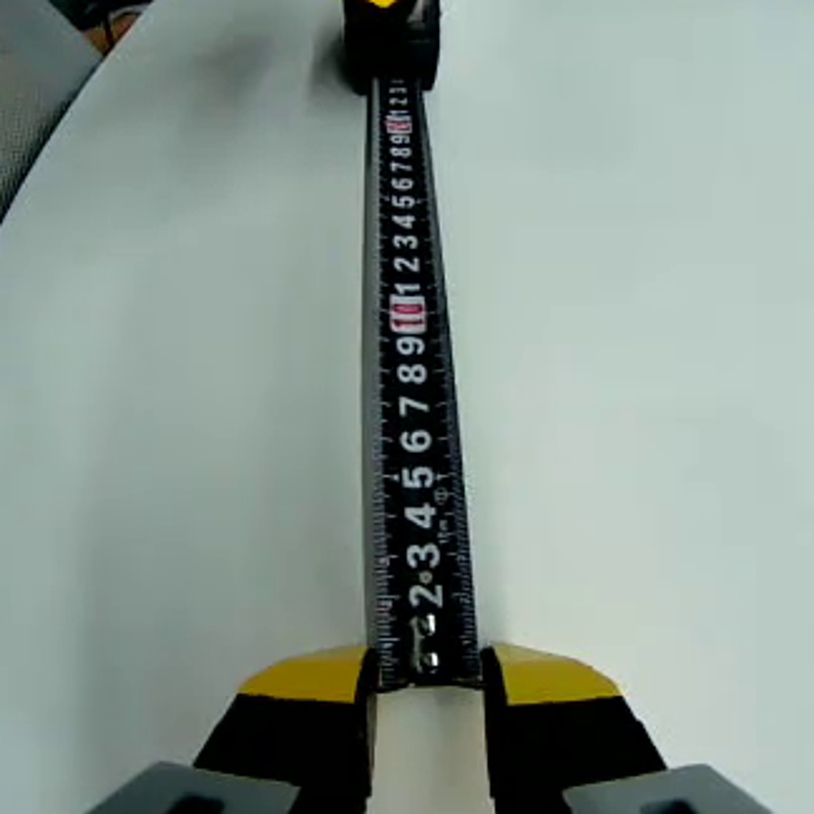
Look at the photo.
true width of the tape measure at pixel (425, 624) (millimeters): 22
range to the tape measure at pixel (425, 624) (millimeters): 112
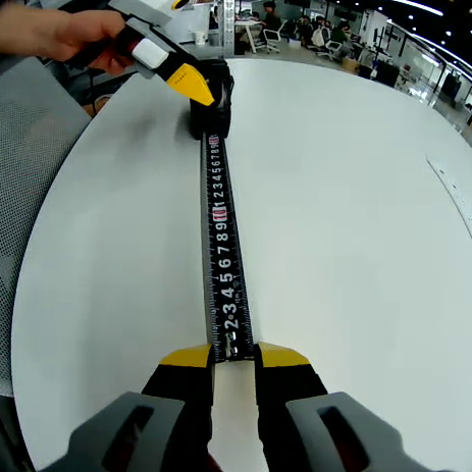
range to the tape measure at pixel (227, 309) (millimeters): 123
